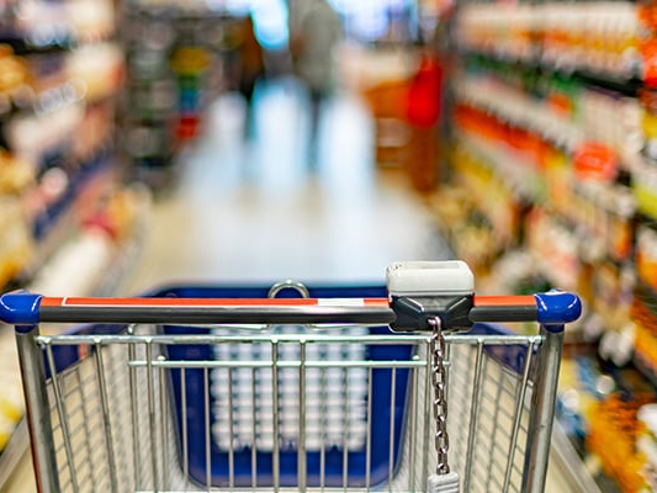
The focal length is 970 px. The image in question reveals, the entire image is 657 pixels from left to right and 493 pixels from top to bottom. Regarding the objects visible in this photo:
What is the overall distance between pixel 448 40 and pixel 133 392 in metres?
5.98

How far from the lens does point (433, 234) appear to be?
6481mm

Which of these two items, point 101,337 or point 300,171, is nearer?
point 101,337

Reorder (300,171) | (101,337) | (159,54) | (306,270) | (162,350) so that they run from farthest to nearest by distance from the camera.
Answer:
(300,171)
(159,54)
(306,270)
(162,350)
(101,337)

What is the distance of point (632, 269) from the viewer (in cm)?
324

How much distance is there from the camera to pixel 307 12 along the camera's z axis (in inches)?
394

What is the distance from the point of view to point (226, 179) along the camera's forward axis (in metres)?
9.37

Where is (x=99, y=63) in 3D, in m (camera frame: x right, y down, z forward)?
(-1.50, -1.20, 6.31)

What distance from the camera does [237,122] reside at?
1407 cm

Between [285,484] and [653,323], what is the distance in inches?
56.5

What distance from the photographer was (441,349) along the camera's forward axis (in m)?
1.49

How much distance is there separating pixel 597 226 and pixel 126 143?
5.13m

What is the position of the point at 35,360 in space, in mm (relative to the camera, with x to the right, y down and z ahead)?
(-480, 187, 1570)

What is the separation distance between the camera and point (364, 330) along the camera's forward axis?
228 cm

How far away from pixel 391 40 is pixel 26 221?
10012 mm

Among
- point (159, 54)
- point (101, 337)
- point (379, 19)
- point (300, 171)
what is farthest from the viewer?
point (379, 19)

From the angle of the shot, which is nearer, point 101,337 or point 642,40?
point 101,337

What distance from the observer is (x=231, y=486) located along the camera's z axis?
1.83 metres

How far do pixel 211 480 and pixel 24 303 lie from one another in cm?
78

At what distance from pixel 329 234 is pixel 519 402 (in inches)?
210

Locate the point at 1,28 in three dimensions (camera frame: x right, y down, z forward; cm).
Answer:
(-149, -99, 438)

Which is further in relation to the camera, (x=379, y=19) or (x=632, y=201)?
(x=379, y=19)

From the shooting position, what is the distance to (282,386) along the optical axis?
233cm
